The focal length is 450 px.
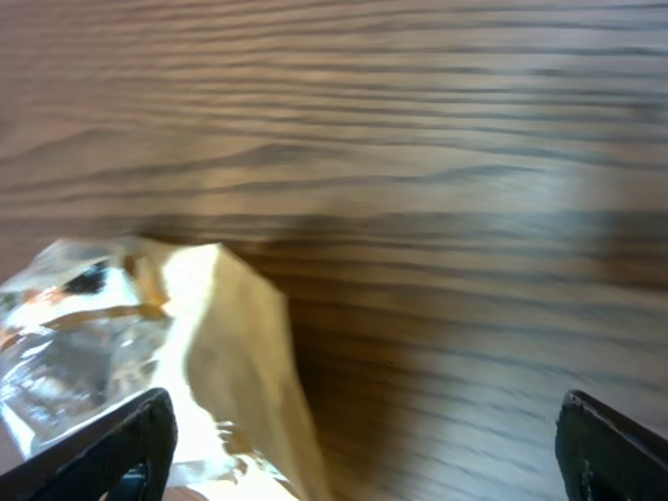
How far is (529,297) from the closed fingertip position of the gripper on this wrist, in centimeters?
6.2

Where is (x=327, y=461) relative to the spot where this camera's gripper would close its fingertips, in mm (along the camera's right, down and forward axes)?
(-8, 47, 81)

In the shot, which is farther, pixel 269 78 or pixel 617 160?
pixel 269 78

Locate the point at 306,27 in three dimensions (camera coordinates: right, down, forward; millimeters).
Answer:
(-9, -72, 146)

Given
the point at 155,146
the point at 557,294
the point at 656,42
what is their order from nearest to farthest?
1. the point at 656,42
2. the point at 557,294
3. the point at 155,146

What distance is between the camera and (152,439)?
9.0cm

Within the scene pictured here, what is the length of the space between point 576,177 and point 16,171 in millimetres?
270

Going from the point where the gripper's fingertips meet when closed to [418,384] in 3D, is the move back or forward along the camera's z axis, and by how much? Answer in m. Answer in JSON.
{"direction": "forward", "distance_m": 0.054}

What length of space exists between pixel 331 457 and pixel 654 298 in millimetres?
124

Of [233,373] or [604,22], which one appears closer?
[604,22]

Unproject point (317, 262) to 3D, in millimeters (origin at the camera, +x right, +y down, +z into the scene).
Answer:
(-5, 4, 160)

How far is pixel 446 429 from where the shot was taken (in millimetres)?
147

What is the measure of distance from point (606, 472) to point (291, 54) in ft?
0.465

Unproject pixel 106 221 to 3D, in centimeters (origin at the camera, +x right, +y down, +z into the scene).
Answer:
(-10.6, -1.3, 21.7)

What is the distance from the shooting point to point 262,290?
0.167m

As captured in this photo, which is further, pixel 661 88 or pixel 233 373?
pixel 233 373

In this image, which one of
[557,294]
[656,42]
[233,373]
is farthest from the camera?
[233,373]

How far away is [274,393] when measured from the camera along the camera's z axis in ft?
0.506

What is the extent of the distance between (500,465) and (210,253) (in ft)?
0.392

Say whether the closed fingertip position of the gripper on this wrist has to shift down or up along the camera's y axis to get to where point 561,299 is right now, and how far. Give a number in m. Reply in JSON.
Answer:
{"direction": "up", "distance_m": 0.021}

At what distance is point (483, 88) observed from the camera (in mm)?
121

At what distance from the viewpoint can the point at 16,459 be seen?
12.48 inches

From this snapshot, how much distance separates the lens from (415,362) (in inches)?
5.82

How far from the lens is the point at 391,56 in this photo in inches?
5.24

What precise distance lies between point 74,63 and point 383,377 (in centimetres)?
19.2

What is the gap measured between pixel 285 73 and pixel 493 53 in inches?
2.69

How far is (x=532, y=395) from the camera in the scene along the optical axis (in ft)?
0.426
